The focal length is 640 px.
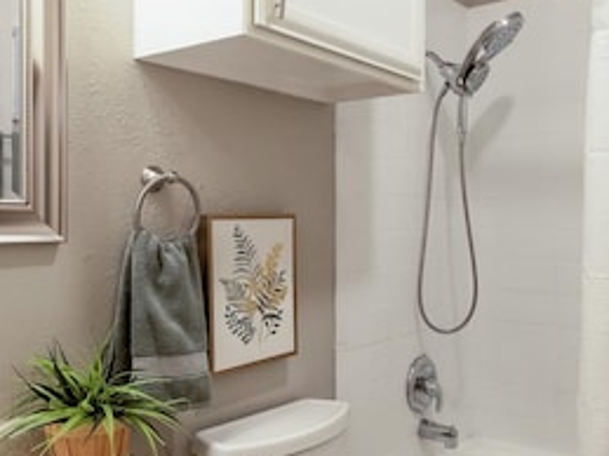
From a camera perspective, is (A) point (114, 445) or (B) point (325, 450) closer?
(A) point (114, 445)

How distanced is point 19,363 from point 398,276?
1138 mm

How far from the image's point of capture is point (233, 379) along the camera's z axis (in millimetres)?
1444

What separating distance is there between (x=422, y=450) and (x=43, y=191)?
148 cm

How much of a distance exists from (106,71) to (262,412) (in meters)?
0.80

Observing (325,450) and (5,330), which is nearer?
(5,330)

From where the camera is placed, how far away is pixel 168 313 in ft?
3.86

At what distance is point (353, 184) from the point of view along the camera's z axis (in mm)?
1770

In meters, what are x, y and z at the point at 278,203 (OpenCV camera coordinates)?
(-0.05, -0.06, 1.53)

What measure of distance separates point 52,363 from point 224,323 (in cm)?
38

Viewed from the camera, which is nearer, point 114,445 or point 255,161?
point 114,445

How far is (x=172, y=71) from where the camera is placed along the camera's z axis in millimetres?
1295

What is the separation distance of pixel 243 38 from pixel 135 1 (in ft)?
0.94

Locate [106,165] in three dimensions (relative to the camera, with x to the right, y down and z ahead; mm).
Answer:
(-349, -113, 1196)

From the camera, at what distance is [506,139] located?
2.17 meters

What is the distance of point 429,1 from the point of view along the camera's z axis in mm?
2033

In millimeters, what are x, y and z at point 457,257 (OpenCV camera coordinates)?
(549, 104, 2209)

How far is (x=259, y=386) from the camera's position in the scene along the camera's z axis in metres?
1.50

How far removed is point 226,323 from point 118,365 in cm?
26

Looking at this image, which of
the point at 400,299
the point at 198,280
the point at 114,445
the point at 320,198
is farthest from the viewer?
the point at 400,299

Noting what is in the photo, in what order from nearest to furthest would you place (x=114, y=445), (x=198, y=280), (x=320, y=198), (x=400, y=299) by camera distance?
(x=114, y=445)
(x=198, y=280)
(x=320, y=198)
(x=400, y=299)

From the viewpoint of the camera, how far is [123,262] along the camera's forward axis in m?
1.20

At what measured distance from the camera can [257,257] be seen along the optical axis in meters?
1.44
